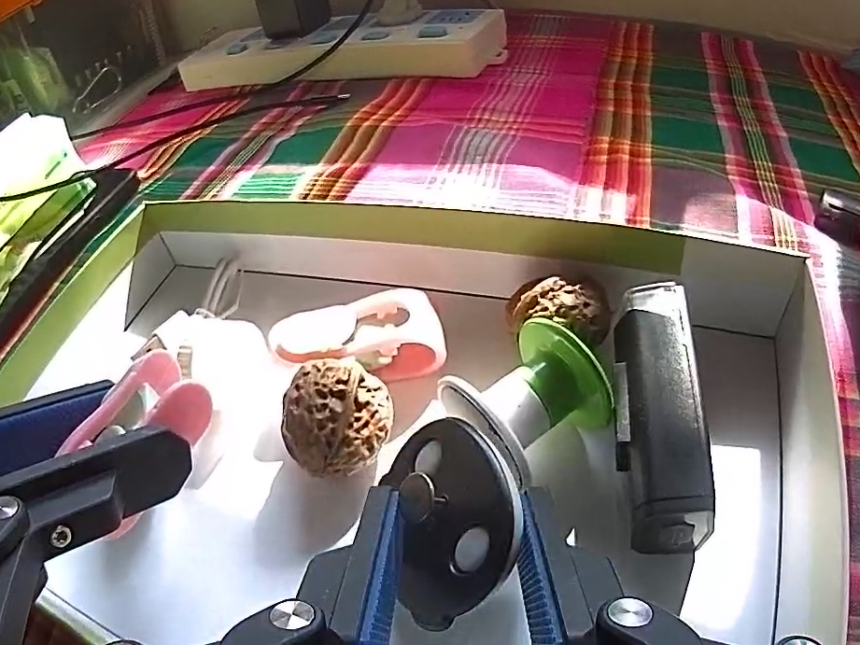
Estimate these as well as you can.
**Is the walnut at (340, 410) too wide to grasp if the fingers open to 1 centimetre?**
yep

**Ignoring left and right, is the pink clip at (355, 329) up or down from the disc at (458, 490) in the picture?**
up

